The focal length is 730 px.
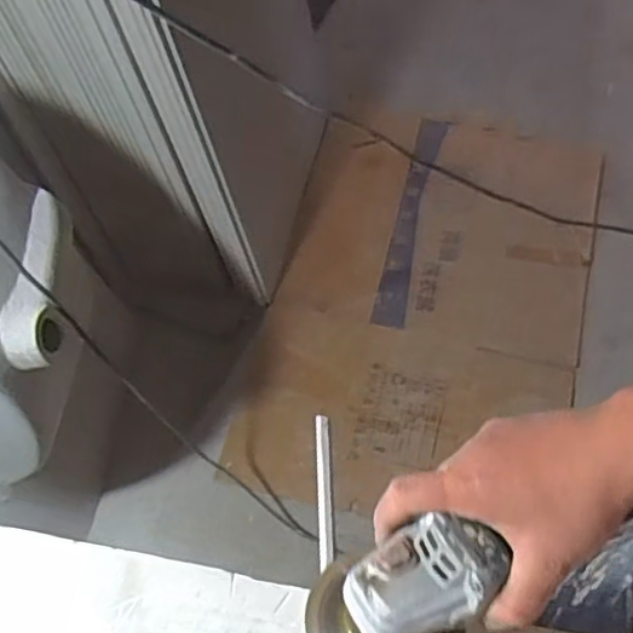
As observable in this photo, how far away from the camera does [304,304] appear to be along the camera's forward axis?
1.605m

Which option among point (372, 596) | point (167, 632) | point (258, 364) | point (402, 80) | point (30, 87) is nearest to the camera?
point (372, 596)

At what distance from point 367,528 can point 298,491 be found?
0.494 feet

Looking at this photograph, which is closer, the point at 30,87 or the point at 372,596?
the point at 372,596

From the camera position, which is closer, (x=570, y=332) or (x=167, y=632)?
(x=167, y=632)

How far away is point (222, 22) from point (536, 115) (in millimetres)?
807

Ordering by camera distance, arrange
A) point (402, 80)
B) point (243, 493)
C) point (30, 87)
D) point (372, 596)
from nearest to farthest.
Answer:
1. point (372, 596)
2. point (30, 87)
3. point (243, 493)
4. point (402, 80)

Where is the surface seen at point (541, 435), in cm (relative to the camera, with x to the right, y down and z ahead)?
(12.4, 6.6, 38.6)

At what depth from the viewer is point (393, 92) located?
1.981 meters

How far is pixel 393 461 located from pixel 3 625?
3.343 ft

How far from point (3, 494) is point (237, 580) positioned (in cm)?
72.7

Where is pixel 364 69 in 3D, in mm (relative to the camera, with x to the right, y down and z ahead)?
(135, -618, 2022)

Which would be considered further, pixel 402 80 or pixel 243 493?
pixel 402 80

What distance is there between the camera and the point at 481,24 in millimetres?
2373

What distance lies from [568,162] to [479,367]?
0.736 meters

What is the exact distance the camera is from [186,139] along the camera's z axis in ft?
4.259

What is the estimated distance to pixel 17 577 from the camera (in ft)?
1.497

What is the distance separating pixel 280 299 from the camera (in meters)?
1.611

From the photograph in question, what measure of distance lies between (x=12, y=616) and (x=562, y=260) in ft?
4.871

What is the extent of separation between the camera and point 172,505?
134.0cm

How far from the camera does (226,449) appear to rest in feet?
4.525

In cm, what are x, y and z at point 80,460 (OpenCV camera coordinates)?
(-42.2, 26.8, 131.8)

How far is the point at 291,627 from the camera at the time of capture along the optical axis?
439 mm
